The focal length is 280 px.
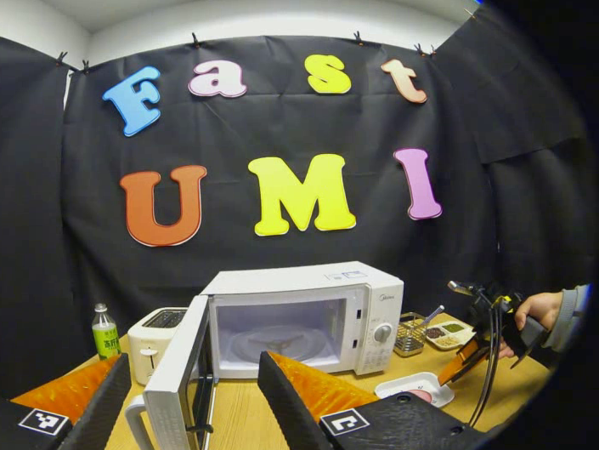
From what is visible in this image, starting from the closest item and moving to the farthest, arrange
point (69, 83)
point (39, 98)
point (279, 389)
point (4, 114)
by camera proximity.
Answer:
point (279, 389) < point (4, 114) < point (39, 98) < point (69, 83)

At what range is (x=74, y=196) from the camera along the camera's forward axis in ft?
2.239

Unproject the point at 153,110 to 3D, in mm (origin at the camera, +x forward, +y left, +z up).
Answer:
(837, 509, 512)

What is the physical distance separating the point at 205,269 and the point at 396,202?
0.710 metres

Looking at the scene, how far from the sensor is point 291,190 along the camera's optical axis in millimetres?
905

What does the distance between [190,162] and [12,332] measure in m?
0.878

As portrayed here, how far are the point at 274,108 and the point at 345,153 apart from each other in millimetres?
319

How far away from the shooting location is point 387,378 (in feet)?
1.580

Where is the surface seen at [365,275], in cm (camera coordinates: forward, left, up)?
(58.0, -15.1, -11.9)

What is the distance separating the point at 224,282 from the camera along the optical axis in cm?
55.0

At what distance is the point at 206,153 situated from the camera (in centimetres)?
86.4

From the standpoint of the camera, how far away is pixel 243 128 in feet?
2.970

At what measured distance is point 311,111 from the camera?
3.127ft

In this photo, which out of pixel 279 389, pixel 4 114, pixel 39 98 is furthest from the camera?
pixel 39 98

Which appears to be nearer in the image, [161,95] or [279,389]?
[279,389]

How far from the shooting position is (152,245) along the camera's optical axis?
30.70 inches

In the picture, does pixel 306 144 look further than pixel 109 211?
Yes

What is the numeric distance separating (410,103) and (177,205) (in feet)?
3.476

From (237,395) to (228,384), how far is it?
0.141ft

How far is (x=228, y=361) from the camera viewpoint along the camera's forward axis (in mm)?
476

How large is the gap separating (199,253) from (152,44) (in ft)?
3.682

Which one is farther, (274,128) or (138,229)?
(274,128)

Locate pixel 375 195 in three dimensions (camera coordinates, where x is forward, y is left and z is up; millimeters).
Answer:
(942, -278, 117)
